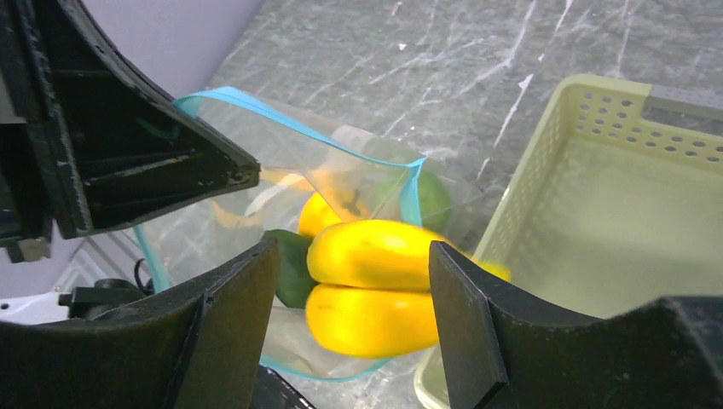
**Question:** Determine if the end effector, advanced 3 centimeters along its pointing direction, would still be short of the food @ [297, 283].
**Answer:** No.

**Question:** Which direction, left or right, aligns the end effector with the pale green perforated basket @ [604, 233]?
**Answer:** Going by the photo, right.

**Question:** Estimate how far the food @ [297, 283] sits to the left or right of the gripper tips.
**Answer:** I'd say 3.5 centimeters left.

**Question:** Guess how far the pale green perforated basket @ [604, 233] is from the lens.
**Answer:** That's 33.4 centimeters.

